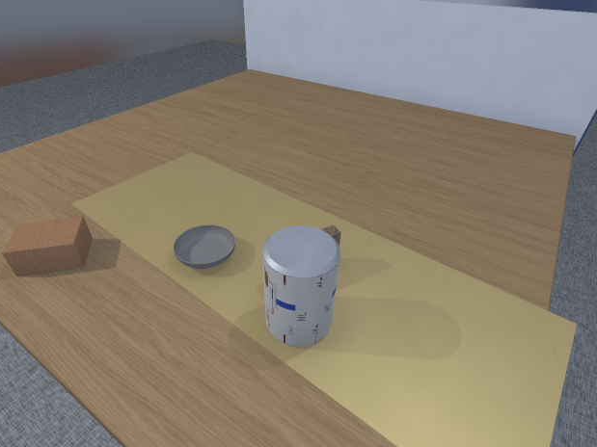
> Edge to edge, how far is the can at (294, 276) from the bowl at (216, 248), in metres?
0.086 metres
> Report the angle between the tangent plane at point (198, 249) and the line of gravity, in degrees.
90°
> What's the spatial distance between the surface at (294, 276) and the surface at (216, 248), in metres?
0.210 metres
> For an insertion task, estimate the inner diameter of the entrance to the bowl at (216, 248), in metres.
0.079 metres
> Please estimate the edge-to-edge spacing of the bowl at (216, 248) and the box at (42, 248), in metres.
0.117 metres
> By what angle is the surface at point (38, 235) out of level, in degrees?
0°
